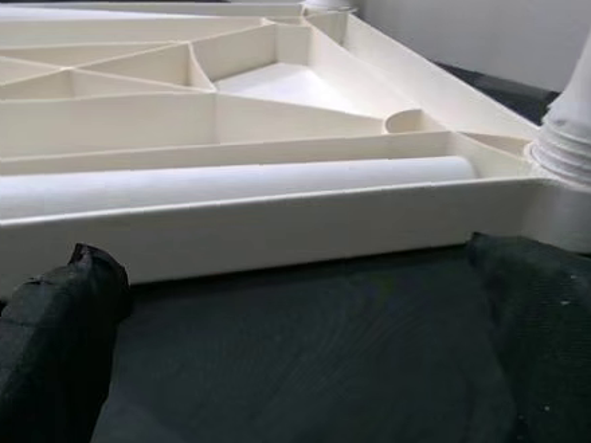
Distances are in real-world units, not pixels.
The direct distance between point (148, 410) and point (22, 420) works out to 0.121 m.
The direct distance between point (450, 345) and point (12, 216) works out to 0.171 m.
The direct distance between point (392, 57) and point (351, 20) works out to 0.091 m.
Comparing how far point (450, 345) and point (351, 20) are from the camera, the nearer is point (450, 345).
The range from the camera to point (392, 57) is 0.421 m.
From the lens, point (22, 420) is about 0.062 m away.
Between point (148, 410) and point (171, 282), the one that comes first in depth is point (148, 410).
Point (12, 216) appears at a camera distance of 0.201 m.
